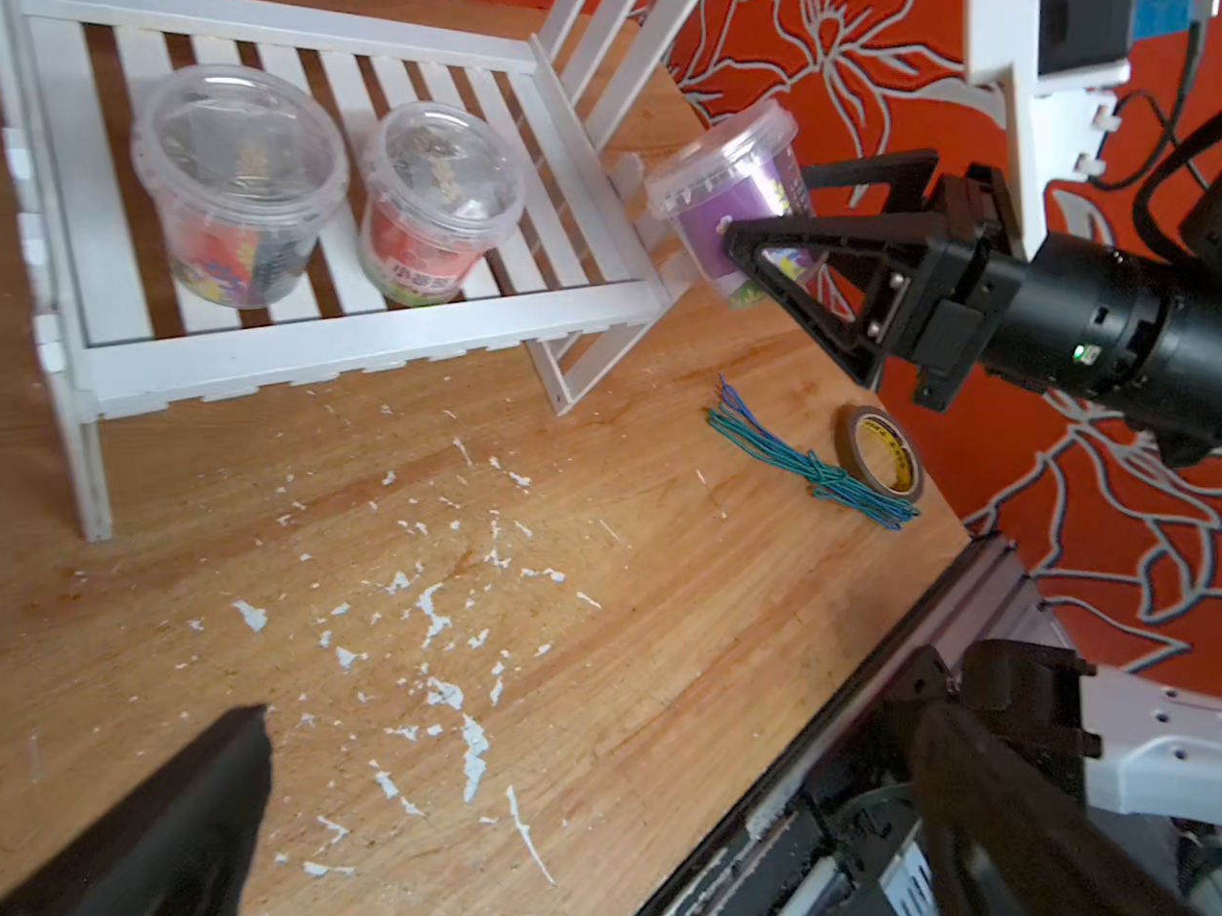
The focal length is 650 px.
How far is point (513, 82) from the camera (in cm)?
43.3
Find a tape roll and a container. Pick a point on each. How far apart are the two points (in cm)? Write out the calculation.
Tape roll: at (878, 457), depth: about 65.2 cm
Container: at (238, 149), depth: about 23.7 cm
Offset in the image plane: about 45.2 cm
Depth offset = 65.2 - 23.7 = 41.5 cm
Total distance = sqrt(offset in the image plane^2 + depth offset^2) = sqrt(45.2^2 + 41.5^2) = 61.4 cm
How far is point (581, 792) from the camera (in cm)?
37.5
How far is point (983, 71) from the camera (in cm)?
22.9
